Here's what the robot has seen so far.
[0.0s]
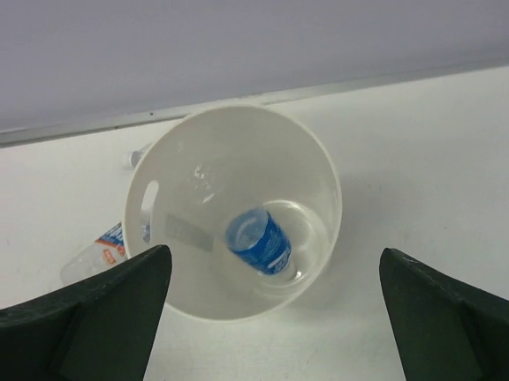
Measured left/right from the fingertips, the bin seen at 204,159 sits 77 millimetres left.
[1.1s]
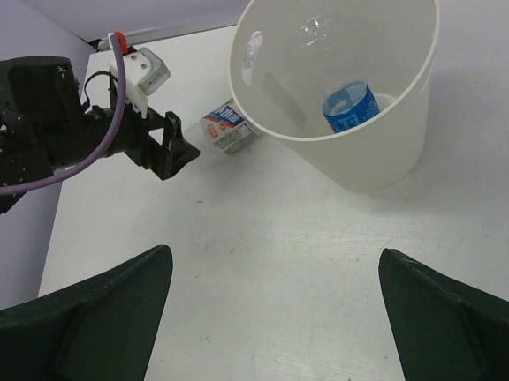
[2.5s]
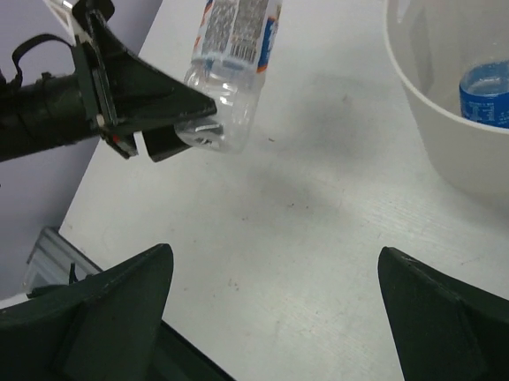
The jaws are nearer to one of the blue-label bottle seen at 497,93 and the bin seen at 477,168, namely the bin.
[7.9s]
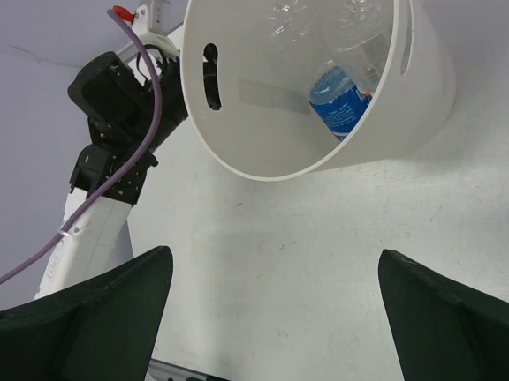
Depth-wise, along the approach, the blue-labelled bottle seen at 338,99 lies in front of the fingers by 237 millimetres.
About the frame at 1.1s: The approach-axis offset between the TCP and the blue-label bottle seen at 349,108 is 285 millimetres.
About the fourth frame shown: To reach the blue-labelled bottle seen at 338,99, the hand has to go right.
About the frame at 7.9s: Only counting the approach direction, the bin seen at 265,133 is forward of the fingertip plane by 210 millimetres.
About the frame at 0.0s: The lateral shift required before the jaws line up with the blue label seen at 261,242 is 20 millimetres left.
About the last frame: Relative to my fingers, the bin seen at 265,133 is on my left.
